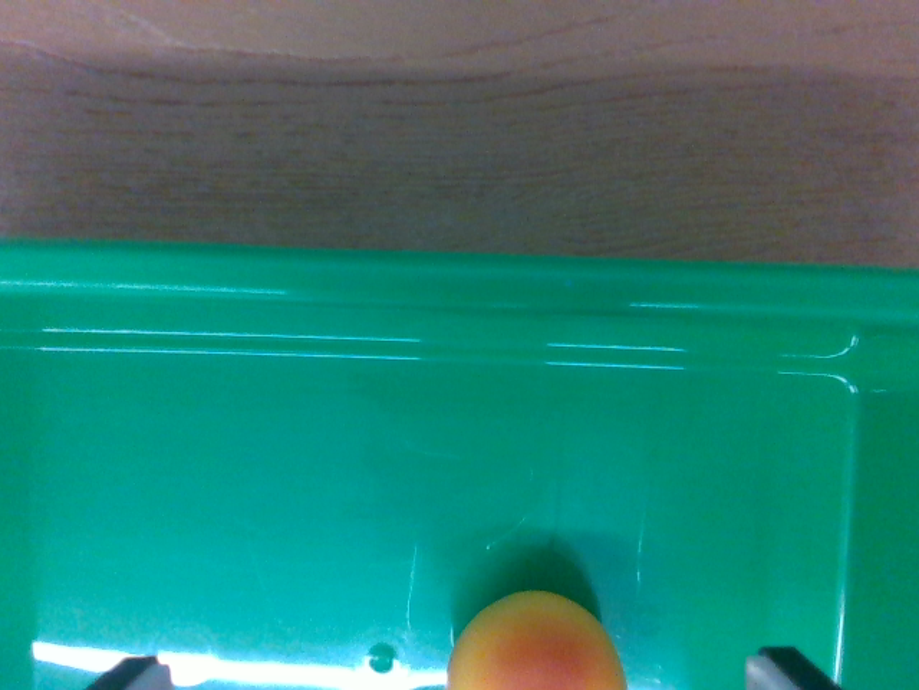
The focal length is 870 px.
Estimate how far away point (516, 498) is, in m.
0.331
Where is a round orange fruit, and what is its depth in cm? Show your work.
Pixel: (534, 640)
Edges: (458, 640), (610, 640)
Size in pixels = 610 - 458 = 152 px
True size ≈ 5.2 cm
Depth = focal length * true size / size in pixels = 870 * 5.2 / 152 = 29.8 cm
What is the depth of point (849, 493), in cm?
32.8
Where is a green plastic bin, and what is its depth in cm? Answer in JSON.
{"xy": [282, 460], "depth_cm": 33.1}
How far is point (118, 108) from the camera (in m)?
0.324
